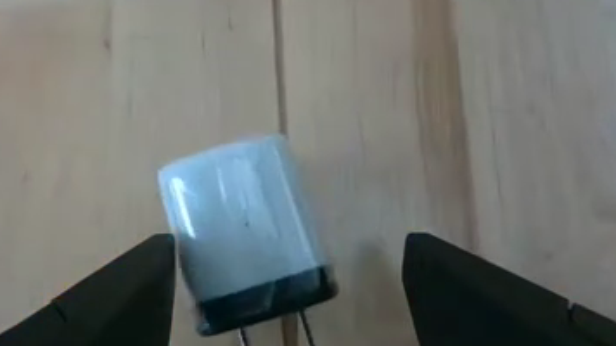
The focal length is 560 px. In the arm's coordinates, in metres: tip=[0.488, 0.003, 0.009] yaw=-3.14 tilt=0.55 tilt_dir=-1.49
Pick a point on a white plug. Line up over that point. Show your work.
White plug: at (241, 241)
Spot straight below the gripper: (293, 253)
Gap right in the picture ~ -0.010 m
Gap up in the picture ~ 0.002 m
Picture right, in the arm's axes = (cos(yaw), sin(yaw)) = (cos(-3.14), sin(-3.14)) = (-1.000, -0.002)
Picture up, in the arm's axes = (-sin(yaw), cos(yaw)) = (0.002, -1.000)
Move = gap right * picture right + gap up * picture up = -0.010 * (-1.000, -0.002) + 0.002 * (0.002, -1.000) = (0.010, -0.002) m
Target = tip + move = (0.488, 0.003) + (0.010, -0.002) = (0.498, 0.001) m
Length of the move = sqrt(0.010**2 + (-0.002)**2) = 0.010 m
Lined up to begin with (within 0.02 m)? 0.010 < 0.02, so yes
